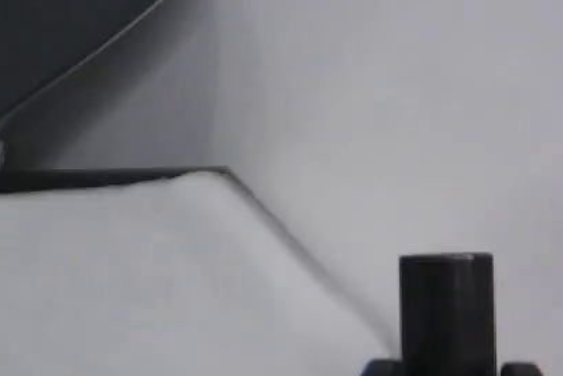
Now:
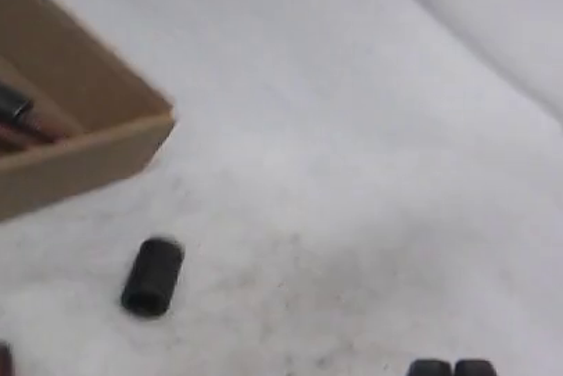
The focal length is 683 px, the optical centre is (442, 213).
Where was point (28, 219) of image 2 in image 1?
out of view
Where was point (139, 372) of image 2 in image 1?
out of view
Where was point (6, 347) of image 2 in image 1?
out of view
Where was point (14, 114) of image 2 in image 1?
out of view
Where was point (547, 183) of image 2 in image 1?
out of view
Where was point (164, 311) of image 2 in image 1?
out of view
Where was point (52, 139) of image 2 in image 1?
out of view
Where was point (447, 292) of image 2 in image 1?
out of view
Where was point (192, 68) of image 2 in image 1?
out of view
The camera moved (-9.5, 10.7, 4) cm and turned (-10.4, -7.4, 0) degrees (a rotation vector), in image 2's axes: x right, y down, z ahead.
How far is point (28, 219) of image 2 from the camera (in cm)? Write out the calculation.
In image 1: out of view, so can't triangulate
Depth by eye ~ 27.6 cm
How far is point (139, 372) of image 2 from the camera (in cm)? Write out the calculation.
In image 1: out of view, so can't triangulate
Depth by eye ~ 25.7 cm
